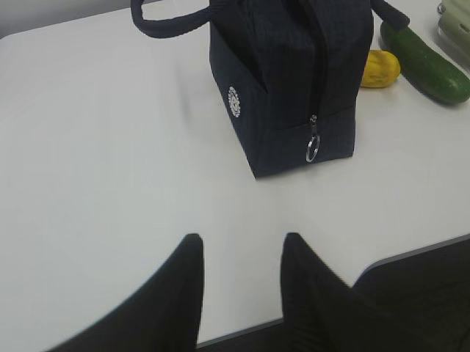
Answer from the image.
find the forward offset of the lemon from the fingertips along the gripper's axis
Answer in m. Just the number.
0.369
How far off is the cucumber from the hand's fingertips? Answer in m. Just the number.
0.447
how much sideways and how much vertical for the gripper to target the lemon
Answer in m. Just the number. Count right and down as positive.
(0.178, -0.019)
